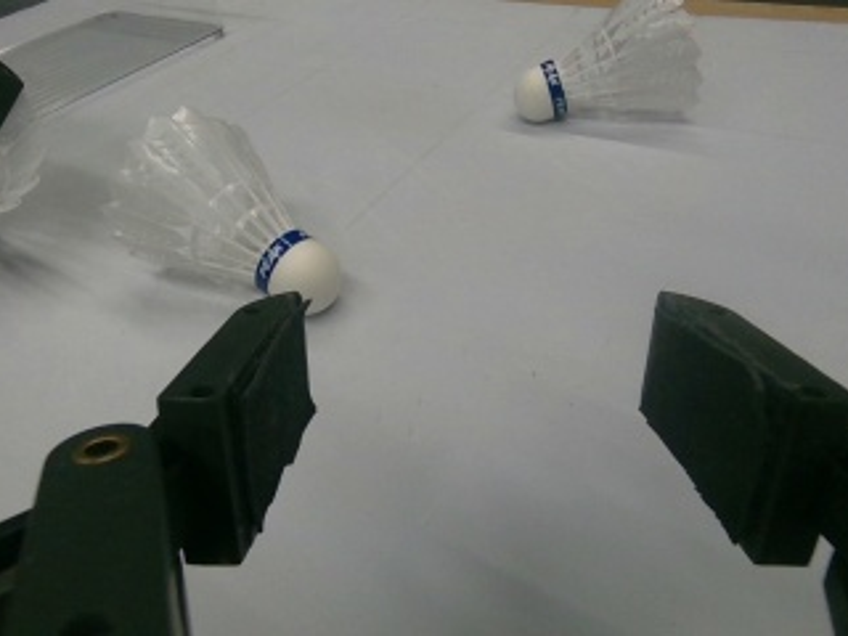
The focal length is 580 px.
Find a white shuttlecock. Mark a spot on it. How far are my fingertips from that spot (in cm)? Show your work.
Where the fingertips would meet: pixel (476, 351), depth ~ 11.2 cm
White shuttlecock: pixel (629, 72), depth ~ 25.9 cm
Ahead = object depth - fingertip depth = 25.9 - 11.2 = 14.7 cm
Right of the fingertips ~ 8.1 cm
Down from the fingertips ~ -11.7 cm
Total distance = sqrt(ahead**2 + right**2 + down**2) = sqrt(14.7**2 + 8.1**2 + (-11.7)**2) = 20.5 cm
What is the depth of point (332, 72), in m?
0.359
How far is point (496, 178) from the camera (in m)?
0.255
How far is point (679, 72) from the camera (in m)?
0.251
